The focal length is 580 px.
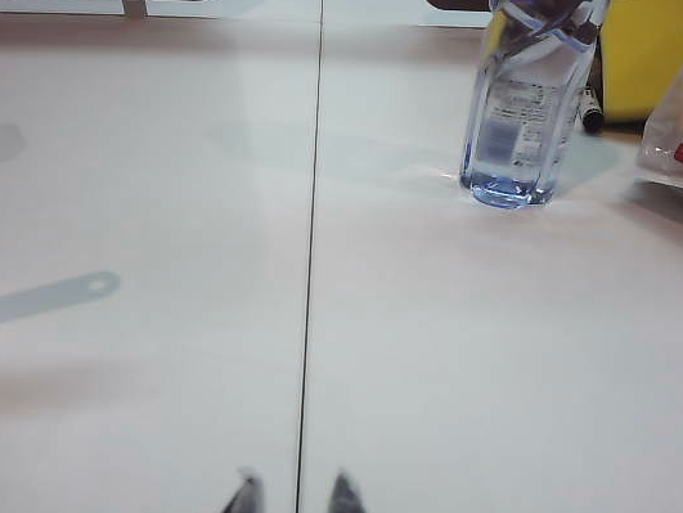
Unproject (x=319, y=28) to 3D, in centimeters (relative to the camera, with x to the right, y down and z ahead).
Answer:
(-2.3, -24.4, 63.1)

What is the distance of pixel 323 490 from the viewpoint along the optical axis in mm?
216

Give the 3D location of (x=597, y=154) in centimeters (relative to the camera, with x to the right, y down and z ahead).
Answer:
(18.8, -7.5, 42.9)

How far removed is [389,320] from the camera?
287 mm

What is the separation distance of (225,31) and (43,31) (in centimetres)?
17.9

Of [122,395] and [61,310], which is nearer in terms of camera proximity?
[122,395]

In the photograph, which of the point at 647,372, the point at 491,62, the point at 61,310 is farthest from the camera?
the point at 491,62

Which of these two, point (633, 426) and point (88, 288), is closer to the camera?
point (633, 426)

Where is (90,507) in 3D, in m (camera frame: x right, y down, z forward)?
(-0.089, 0.089, 0.210)

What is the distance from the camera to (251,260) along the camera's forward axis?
0.321m

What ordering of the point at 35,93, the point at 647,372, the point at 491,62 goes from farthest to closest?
1. the point at 35,93
2. the point at 491,62
3. the point at 647,372

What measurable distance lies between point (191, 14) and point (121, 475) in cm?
56.0

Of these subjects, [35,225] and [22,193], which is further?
[22,193]

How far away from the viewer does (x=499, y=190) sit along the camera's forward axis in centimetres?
36.8

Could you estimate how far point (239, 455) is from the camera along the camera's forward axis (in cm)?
22.7

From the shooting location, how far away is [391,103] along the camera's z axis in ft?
1.601

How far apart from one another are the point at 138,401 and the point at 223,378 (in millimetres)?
35

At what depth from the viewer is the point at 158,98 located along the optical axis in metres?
0.479

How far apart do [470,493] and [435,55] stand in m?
0.465

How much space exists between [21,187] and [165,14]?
354 mm

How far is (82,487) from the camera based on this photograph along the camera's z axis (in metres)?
0.215

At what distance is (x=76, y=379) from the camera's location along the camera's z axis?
0.254 metres

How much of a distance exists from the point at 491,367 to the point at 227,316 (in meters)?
0.128
